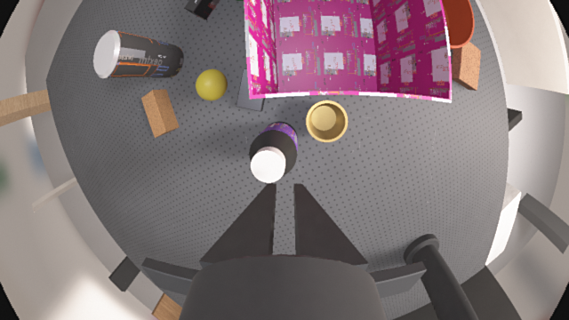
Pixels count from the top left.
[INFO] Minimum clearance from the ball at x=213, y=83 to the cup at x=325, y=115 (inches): 4.3
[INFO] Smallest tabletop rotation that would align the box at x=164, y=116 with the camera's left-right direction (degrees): 72
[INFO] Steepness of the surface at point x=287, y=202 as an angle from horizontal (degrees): 0
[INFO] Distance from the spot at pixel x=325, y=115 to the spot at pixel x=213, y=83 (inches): 5.9
